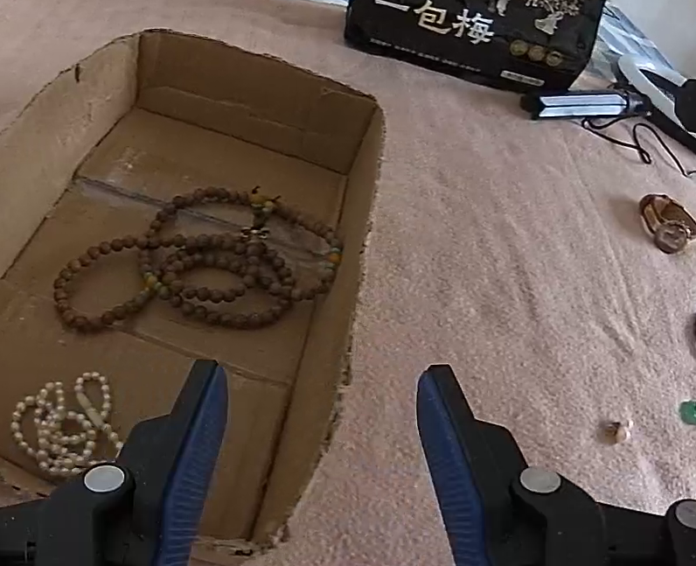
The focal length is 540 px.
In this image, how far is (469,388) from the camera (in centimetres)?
27.3

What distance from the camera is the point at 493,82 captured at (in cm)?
49.1

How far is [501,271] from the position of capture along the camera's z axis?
1.095 feet

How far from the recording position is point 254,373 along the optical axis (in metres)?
0.241

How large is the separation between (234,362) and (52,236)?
119mm

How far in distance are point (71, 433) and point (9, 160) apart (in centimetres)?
13.2

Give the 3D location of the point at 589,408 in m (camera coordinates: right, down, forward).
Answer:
(0.139, 0.074, 0.284)

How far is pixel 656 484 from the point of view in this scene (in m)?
0.262

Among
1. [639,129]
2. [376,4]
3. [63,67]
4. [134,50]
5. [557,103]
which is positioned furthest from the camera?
[639,129]

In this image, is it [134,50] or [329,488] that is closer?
[329,488]

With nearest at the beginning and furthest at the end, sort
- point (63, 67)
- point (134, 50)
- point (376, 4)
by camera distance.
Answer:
point (134, 50)
point (63, 67)
point (376, 4)

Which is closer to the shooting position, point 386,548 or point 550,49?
point 386,548

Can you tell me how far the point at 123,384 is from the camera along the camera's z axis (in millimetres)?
218

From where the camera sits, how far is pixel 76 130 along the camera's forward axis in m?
0.271

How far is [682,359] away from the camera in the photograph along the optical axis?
1.077 ft

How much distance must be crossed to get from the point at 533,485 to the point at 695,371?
33.6 centimetres

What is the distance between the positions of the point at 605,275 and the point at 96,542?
374 millimetres

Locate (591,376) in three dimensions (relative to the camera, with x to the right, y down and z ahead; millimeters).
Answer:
(147, 58, 299)

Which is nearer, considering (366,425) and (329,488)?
(329,488)

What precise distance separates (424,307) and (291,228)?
0.086m

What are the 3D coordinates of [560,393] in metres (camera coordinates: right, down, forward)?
(0.120, 0.063, 0.284)

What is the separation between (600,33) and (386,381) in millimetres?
844

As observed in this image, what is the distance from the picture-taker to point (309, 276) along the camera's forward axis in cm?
28.3
